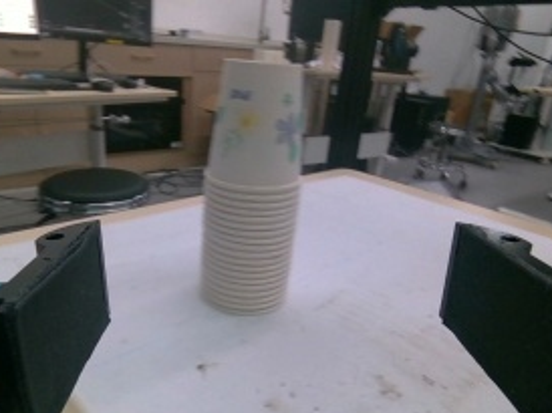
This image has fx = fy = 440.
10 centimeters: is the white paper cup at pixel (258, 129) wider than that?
No.

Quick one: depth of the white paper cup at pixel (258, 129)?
Around 28.3 centimeters.

